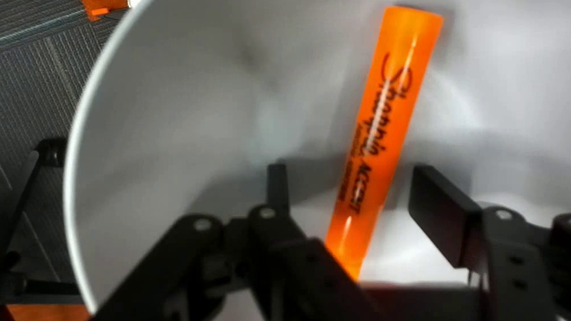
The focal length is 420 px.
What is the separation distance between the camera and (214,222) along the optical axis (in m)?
0.117

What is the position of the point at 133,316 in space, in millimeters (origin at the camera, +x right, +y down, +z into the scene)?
(-30, 31, 84)

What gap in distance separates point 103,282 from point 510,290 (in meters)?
0.107

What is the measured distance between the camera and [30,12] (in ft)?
2.662

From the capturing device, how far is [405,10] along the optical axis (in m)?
0.134

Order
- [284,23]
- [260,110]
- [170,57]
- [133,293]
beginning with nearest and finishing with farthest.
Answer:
1. [133,293]
2. [170,57]
3. [284,23]
4. [260,110]

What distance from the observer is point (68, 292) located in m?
0.968

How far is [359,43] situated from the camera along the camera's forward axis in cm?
15.3

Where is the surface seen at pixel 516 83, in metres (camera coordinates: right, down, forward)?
(0.081, -0.027, 0.149)

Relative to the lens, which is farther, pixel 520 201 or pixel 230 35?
pixel 520 201

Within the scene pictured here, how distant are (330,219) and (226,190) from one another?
4.7cm

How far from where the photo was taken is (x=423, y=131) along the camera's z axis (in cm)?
16.8

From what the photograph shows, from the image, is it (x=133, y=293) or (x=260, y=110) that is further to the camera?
(x=260, y=110)

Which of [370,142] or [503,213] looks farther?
[370,142]

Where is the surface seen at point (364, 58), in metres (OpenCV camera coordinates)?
(0.030, -0.039, 0.157)

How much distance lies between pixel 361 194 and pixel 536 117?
67mm

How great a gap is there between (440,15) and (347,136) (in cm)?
5.6

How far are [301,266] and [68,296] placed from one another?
3.399 ft

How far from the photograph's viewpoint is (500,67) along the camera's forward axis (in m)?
0.148

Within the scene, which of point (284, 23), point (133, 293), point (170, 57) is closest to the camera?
point (133, 293)

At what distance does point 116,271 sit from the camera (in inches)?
5.11

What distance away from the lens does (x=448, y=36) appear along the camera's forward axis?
0.147m

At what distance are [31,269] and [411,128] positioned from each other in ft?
3.871
